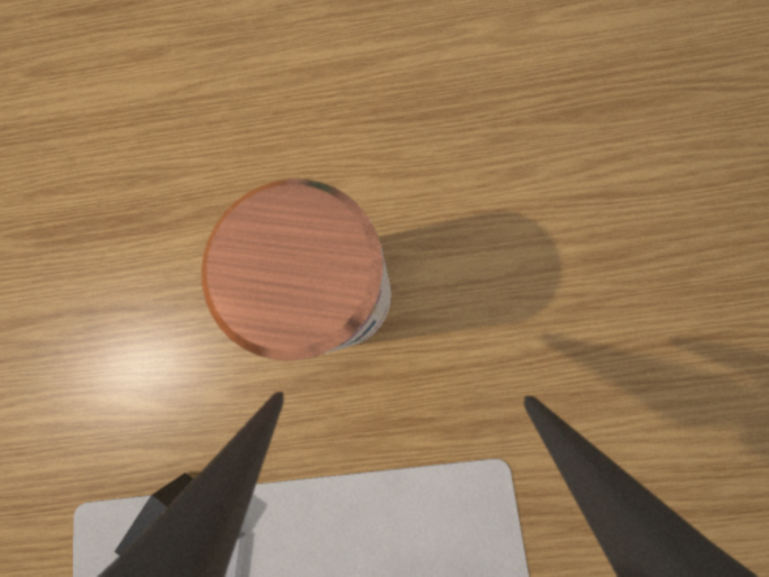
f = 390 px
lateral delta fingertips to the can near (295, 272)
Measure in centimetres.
3.6 to the left
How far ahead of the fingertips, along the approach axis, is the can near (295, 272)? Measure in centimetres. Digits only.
2.8
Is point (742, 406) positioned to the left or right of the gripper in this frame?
right
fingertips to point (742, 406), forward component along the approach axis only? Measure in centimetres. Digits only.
9.8
